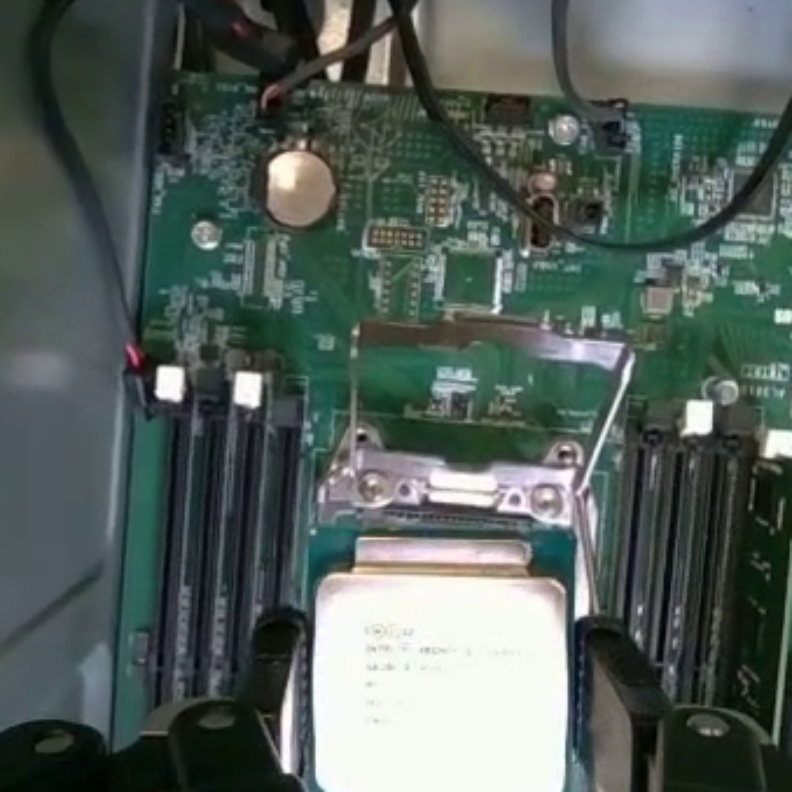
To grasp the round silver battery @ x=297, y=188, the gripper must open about 2 cm.
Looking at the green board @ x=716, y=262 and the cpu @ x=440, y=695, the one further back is the green board.
